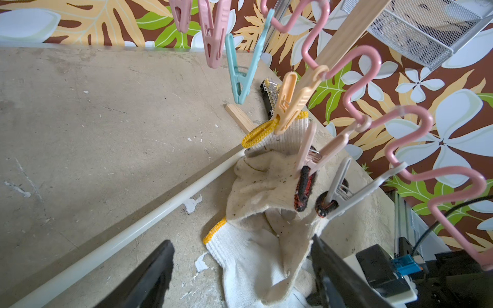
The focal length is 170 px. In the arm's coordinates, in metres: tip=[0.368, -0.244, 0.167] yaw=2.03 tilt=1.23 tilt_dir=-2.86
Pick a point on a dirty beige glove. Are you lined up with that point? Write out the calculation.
Dirty beige glove: at (266, 184)
Spot straight below the gripper: (184, 282)
Error right in the picture ≈ 0.068 m
Error up in the picture ≈ 0.094 m
Picture right, in the arm's axes = (cos(yaw), sin(yaw)) = (cos(2.03), sin(2.03)) = (-0.443, 0.896)
Picture up, in the arm's axes = (-sin(yaw), cos(yaw)) = (-0.896, -0.443)
Move = error right · picture right + error up · picture up = 0.068 · (-0.443, 0.896) + 0.094 · (-0.896, -0.443) = (-0.114, 0.019) m
New position = tip + move = (0.368, -0.244) + (-0.114, 0.019) = (0.254, -0.225) m
Length of the move = √((-0.114)² + 0.019²) = 0.116 m
Lined up (within 0.02 m)? 0.116 ≥ 0.02, so no
